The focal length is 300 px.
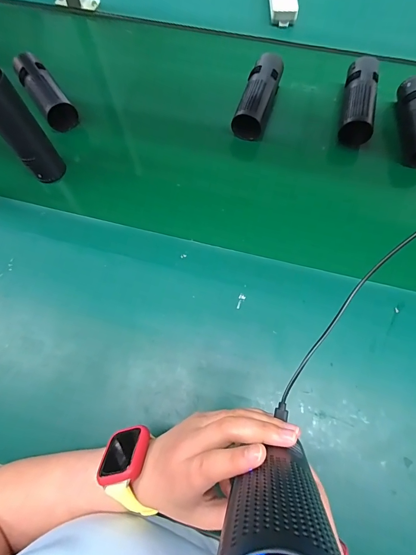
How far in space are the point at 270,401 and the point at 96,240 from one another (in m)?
0.34

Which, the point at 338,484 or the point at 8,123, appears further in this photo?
the point at 8,123

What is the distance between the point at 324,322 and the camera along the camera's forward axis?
0.42 meters

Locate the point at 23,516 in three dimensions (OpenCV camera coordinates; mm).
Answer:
(-162, 209, 269)

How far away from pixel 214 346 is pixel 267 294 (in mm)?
107

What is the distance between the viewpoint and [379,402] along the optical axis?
39.1 cm

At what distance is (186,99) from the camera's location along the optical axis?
733 mm

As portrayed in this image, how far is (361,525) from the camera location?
0.34m

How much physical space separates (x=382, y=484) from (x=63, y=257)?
0.51 m

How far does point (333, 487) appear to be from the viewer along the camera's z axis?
1.165 feet

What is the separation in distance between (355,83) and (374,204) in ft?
0.73

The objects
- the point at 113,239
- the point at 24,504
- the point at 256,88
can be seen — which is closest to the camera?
the point at 24,504

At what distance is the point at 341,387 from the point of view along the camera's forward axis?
39.7cm

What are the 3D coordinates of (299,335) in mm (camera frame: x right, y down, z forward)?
(123, 78, 415)

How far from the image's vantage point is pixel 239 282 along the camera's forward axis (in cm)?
44.5

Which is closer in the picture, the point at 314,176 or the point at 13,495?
the point at 13,495

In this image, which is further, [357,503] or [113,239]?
[113,239]

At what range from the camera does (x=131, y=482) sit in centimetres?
24.6

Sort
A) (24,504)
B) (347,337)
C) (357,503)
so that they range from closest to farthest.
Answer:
(24,504) → (357,503) → (347,337)

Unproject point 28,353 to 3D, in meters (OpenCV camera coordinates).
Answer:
(-0.237, 0.101, 0.403)

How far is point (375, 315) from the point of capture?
42.8 centimetres

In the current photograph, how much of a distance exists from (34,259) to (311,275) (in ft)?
1.34

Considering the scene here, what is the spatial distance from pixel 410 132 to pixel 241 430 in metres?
0.58
